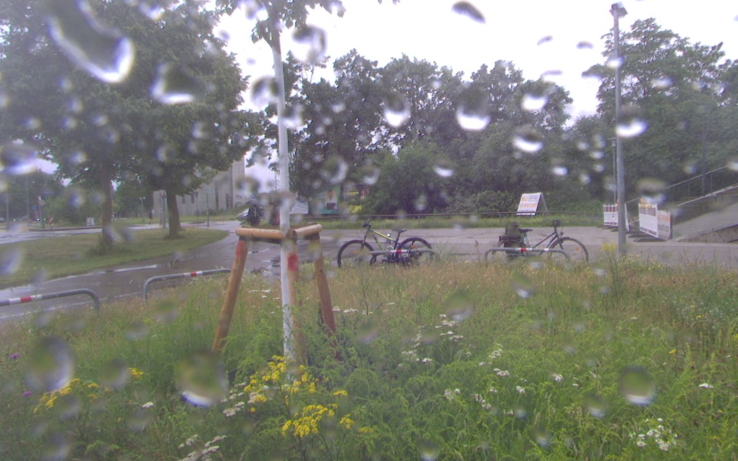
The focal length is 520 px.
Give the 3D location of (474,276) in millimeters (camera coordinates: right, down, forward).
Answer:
(1486, 622, 7152)

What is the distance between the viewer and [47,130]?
51.2 ft

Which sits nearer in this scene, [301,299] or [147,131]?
[301,299]

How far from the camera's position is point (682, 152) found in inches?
1398

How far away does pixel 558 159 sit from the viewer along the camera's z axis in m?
37.9

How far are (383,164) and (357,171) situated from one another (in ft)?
7.58

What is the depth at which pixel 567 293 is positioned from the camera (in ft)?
19.3

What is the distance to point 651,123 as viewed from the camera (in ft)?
122

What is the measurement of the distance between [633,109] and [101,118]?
41527mm

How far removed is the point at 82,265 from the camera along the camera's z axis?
14434mm

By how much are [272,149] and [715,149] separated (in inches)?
1435

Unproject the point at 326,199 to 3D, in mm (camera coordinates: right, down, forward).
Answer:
(-4017, -2909, 50691)

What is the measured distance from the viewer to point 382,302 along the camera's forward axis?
21.6ft

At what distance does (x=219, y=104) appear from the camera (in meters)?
25.8

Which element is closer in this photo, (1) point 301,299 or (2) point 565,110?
(1) point 301,299

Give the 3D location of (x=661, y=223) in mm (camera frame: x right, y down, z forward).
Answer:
(9636, -192, 16181)

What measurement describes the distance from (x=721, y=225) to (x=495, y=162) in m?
29.7

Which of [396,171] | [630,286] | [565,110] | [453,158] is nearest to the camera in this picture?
[630,286]

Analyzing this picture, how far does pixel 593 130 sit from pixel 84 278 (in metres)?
39.3

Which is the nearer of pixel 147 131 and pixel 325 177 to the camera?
pixel 147 131

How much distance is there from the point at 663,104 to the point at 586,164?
7640mm

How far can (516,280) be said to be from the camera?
679 cm

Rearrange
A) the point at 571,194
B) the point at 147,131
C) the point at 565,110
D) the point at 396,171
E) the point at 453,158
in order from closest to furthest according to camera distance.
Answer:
the point at 147,131 < the point at 571,194 < the point at 396,171 < the point at 565,110 < the point at 453,158
